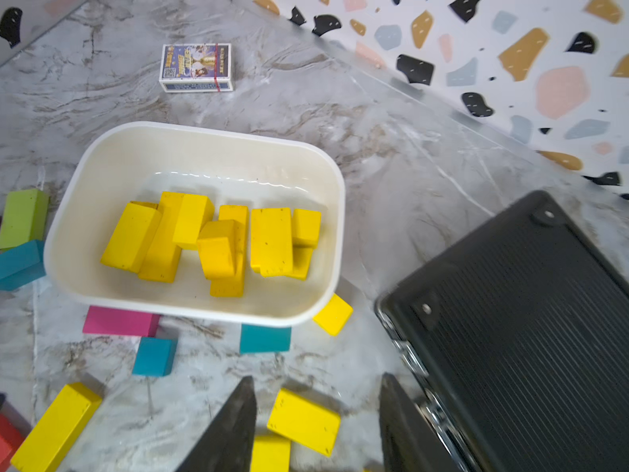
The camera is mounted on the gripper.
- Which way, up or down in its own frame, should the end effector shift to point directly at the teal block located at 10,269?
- down
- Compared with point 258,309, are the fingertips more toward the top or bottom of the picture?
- bottom
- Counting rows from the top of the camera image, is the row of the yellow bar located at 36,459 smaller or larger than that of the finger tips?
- larger
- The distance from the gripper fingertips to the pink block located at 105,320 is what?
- approximately 0.255 meters
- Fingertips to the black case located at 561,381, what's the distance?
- approximately 0.235 meters
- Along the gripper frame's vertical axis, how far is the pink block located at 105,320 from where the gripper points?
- down 0.089 meters
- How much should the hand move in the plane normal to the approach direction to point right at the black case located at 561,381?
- right 0.194 meters, down 0.104 meters
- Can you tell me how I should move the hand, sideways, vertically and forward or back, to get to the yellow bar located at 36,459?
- left 0.230 meters, down 0.160 meters, forward 0.055 meters
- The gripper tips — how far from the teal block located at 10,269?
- approximately 0.329 meters
